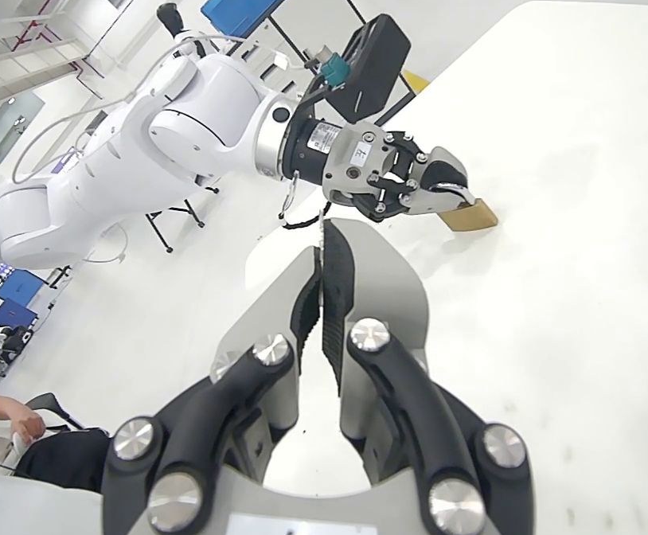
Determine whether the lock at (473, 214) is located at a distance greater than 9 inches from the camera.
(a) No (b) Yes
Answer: (b) Yes
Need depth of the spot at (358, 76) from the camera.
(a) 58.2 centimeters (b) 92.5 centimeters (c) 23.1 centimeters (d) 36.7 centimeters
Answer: (c) 23.1 centimeters
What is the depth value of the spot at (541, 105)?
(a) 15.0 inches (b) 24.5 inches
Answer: (a) 15.0 inches
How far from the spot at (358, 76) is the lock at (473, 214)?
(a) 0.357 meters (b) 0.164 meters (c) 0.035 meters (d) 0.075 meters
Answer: (b) 0.164 meters
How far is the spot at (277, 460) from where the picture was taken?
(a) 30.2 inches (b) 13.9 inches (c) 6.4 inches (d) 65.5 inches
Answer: (b) 13.9 inches
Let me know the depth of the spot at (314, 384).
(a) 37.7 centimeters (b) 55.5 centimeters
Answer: (a) 37.7 centimeters
